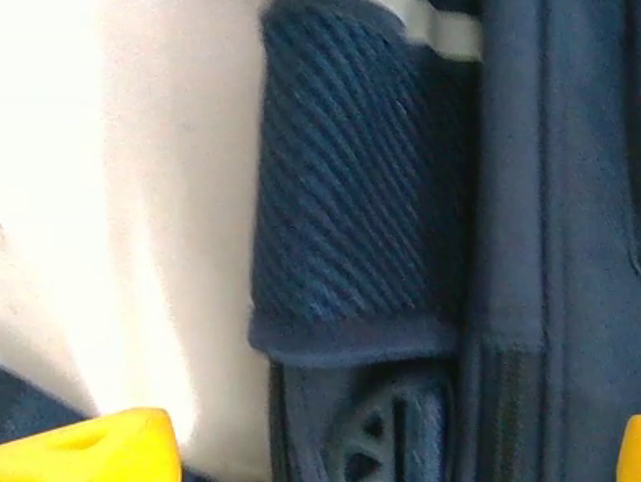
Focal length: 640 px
- distance from the point at 550,359 to the round plastic fitting at pixel 387,454: 0.039 m.
- distance from the point at 387,68 to the point at 599,0: 0.050 m.
- distance from the point at 125,140 to the point at 263,387: 0.068 m.
- distance from the point at 543,45 to the point at 595,31: 0.013 m.
- depth to the point at 263,387: 0.164 m.
- the point at 550,359 or the point at 125,140 nearer camera: The point at 550,359.
- distance from camera to the round plastic fitting at pixel 387,454: 0.130 m.
- the point at 543,45 distance from viewpoint: 0.131 m.
